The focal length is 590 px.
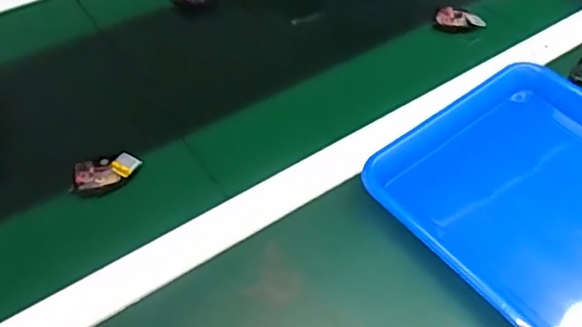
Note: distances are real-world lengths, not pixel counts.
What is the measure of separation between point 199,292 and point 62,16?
0.44m

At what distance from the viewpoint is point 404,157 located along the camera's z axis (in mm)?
524

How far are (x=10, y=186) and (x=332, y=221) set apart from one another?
30.44 inches

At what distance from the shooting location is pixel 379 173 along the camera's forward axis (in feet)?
1.67

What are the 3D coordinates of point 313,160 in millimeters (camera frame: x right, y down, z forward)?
(22, -3, 540)

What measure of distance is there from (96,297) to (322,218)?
18.4 centimetres

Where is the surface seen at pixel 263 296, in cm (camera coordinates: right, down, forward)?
(-1.9, 10.1, 46.4)

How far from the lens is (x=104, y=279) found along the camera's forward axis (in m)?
0.47

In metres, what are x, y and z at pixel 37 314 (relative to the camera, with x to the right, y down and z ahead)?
(-0.184, 0.109, 0.461)

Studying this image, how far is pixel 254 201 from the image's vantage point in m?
0.51

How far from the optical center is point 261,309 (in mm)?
457

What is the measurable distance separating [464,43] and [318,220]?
314 mm

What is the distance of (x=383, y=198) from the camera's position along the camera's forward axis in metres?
0.49

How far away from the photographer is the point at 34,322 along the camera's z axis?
18.02 inches

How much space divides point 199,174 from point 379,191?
0.16 meters

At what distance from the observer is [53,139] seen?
3.550 ft

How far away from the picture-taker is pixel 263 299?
18.21 inches

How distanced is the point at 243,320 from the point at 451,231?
0.594 feet
